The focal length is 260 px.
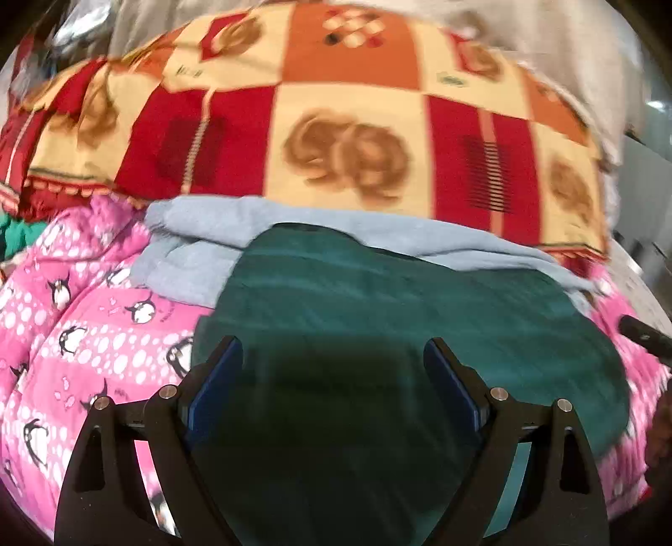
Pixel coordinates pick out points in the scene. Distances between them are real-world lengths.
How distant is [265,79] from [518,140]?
0.513m

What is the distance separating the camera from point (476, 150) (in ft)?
1.273

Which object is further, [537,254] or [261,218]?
[537,254]

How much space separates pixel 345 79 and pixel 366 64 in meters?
0.057

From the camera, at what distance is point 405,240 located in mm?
366

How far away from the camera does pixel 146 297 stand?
268mm

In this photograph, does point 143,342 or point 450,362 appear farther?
point 143,342

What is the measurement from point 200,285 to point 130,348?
109 mm

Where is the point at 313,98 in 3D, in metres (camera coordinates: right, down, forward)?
(-0.035, -0.305, 0.372)

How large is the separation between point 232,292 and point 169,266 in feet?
0.506

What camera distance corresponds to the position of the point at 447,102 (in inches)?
14.65

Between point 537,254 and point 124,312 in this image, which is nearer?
point 124,312

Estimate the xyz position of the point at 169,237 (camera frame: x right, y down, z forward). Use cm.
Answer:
(-25.2, -5.7, 33.8)

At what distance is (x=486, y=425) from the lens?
0.060 m

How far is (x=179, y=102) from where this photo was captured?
0.344m

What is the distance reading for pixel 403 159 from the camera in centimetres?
38.7

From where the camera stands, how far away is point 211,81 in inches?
13.90

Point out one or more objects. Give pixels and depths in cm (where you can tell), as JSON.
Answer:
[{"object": "pink penguin-print blanket", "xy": [84, 328]}, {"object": "light grey sweatshirt", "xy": [189, 269], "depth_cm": 28.0}, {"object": "dark green puffer jacket", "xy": [420, 303]}]
